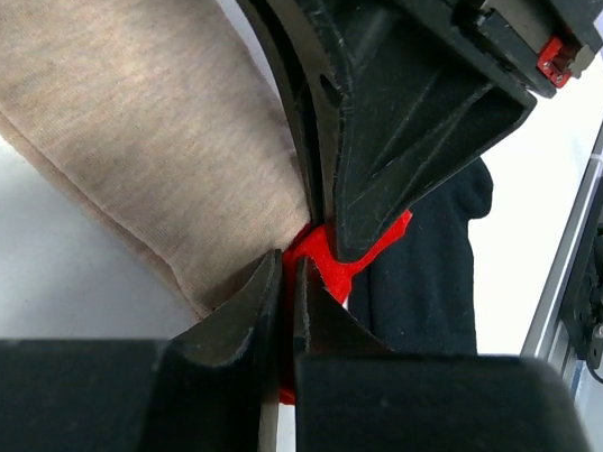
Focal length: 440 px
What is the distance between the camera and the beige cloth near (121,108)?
0.125 m
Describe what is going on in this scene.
Two black robot grippers meet at a piece of bright red material, one reaching in from the top and the other from the bottom of the view. A beige cloth lies to the left and a black piece of fabric to the right, all on a white surface.
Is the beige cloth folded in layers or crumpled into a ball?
The beige cloth is folded in layers.
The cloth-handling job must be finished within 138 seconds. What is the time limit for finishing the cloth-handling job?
The job must be finished within 138 seconds.
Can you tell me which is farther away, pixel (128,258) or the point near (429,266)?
The point near (429,266)
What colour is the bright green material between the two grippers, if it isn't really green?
Red
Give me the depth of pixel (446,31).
0.088 m
